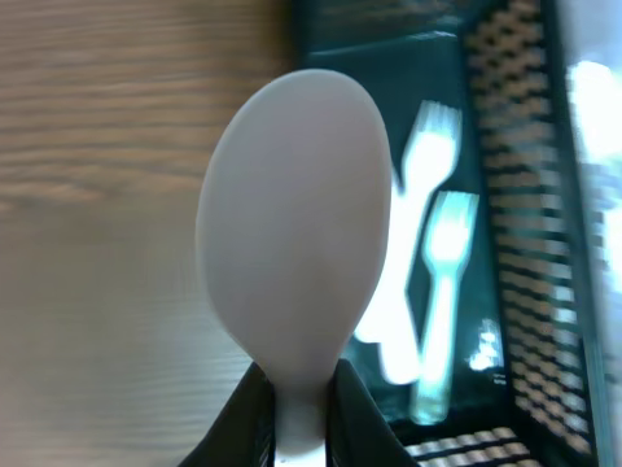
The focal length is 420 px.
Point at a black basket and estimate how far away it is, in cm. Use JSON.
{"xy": [465, 53], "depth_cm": 25.9}
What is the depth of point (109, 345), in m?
0.286
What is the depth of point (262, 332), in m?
0.080
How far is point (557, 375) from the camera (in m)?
0.232
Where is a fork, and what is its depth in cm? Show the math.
Position in the image: (449, 235)
Edge pixels: (422, 423), (455, 192)
Size in the image = √((455 − 422)² + (423 − 192)²) = 233 px
Actual size ≈ 16.2 cm
Distance from the camera = focal length × actual size ÷ size in the image = 420 × 16.2 ÷ 233 = 29.2 cm
